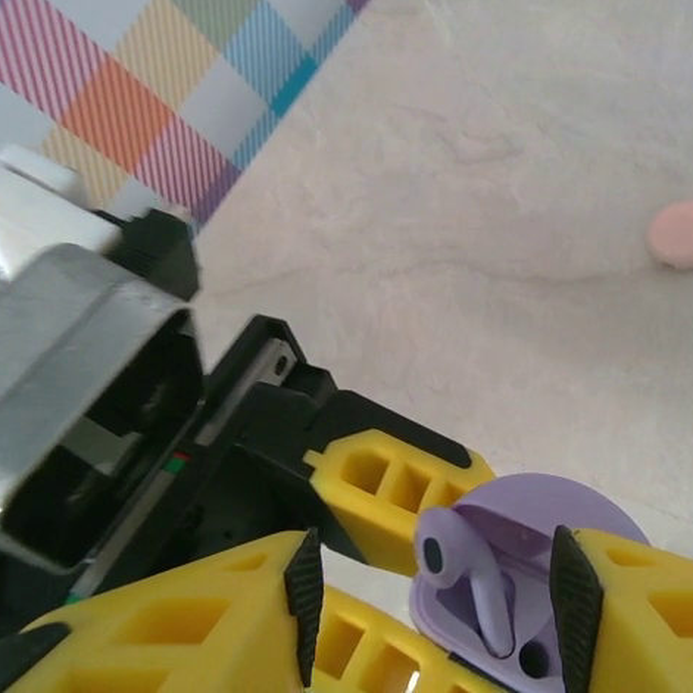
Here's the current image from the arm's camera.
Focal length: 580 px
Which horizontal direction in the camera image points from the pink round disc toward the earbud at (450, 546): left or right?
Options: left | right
left
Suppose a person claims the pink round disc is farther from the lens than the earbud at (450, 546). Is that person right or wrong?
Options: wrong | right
right
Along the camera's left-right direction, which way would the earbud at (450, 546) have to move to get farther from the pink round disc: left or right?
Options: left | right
left
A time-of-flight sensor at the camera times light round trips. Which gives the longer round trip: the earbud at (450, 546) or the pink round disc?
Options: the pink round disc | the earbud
the pink round disc
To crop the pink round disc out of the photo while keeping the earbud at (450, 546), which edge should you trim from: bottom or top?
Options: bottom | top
top
